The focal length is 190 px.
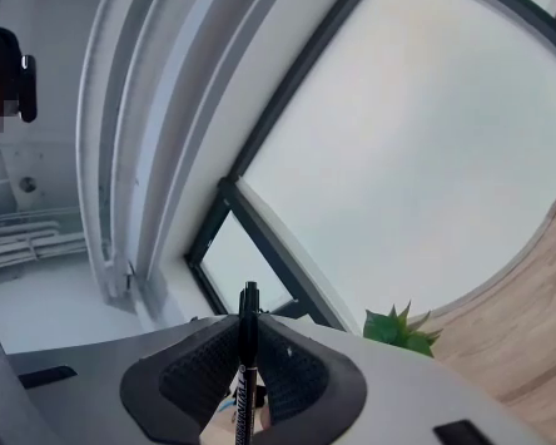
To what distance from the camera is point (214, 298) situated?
150.9 centimetres

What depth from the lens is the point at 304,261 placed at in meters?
1.018

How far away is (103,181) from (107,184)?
7.2 centimetres

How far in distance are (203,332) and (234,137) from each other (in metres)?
1.044

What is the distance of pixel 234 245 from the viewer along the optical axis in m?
1.292

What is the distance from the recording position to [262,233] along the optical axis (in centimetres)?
103.1

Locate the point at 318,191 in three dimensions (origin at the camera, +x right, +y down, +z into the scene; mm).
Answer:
(201, -153, 926)

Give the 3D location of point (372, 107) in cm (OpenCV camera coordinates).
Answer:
(41.5, -48.6, 71.1)

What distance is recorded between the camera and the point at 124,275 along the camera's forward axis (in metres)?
1.509

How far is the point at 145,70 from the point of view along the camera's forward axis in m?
0.546

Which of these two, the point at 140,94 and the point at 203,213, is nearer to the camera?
the point at 140,94

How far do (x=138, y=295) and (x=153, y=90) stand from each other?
2.020 meters

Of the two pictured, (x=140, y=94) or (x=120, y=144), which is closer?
(x=140, y=94)

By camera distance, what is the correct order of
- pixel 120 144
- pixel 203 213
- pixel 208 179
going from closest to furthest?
pixel 120 144 < pixel 208 179 < pixel 203 213

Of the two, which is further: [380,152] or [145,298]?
[145,298]

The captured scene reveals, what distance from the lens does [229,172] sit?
1169mm

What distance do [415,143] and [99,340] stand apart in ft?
10.028

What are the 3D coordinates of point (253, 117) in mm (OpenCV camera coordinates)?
(-119, -569, 937)

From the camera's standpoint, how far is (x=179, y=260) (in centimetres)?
160.2

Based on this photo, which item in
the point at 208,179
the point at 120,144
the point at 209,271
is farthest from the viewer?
the point at 209,271

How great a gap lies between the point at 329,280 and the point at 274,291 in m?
0.373

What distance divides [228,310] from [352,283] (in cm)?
107.8

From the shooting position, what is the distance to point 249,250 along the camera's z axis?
1.217m
